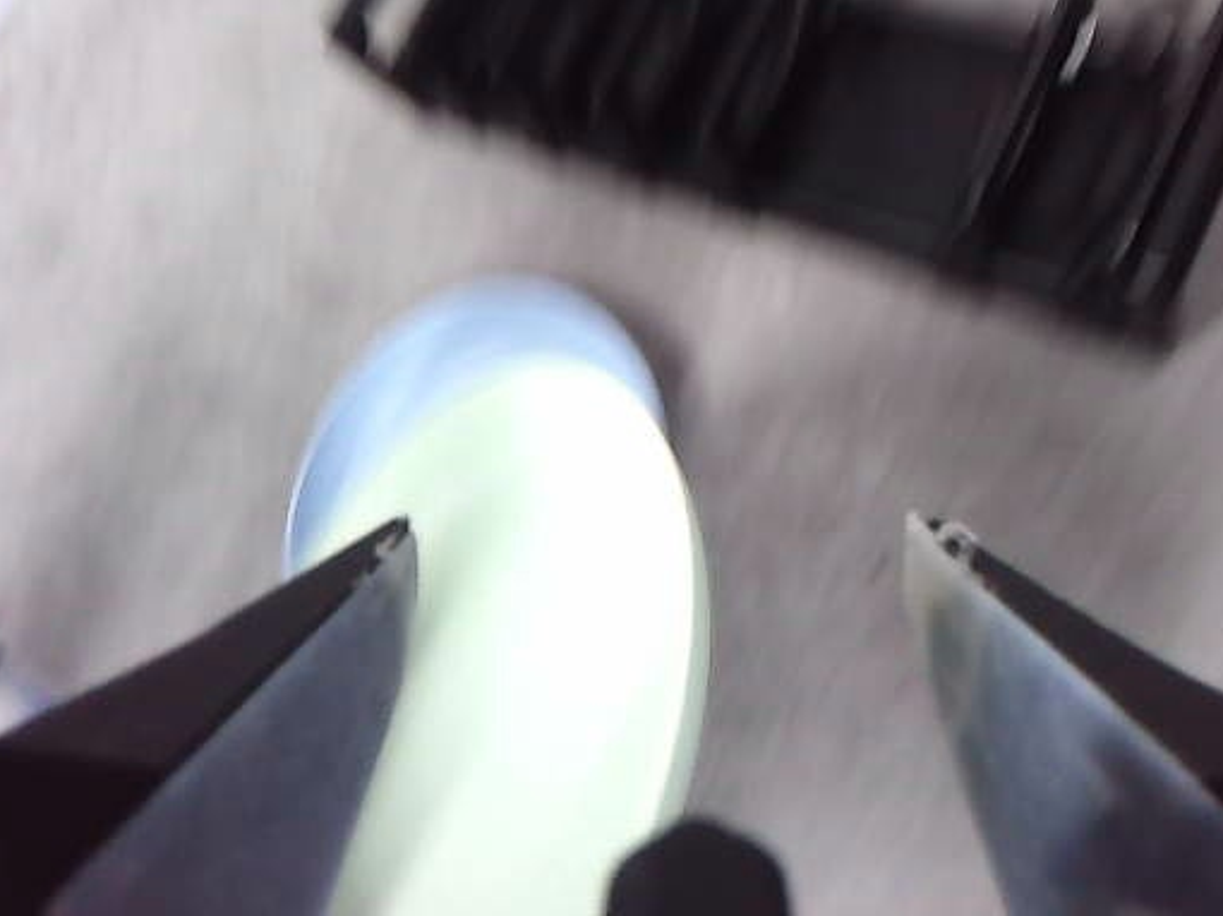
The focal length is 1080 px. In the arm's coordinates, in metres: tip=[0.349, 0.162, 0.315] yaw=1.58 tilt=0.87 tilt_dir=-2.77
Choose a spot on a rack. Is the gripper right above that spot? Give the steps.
Rack: pixel (859, 101)
Spot straight below the gripper: (1000, 732)
Error right in the picture ≈ -0.029 m
Error up in the picture ≈ 0.261 m
Picture right, in the arm's axes = (cos(yaw), sin(yaw)) = (cos(1.58), sin(1.58)) = (-0.009, 1.000)
Picture up, in the arm's axes = (-sin(yaw), cos(yaw)) = (-1.000, -0.009)
Move = error right × picture right + error up × picture up = -0.029 × (-0.009, 1.000) + 0.261 × (-1.000, -0.009) = (-0.261, -0.031) m
Goal = tip + move = (0.349, 0.162) + (-0.261, -0.031) = (0.088, 0.131) m
Length of the move = √((-0.261)² + (-0.031)²) = 0.263 m
Lined up (within 0.02 m)? 0.263 ≥ 0.02, so no
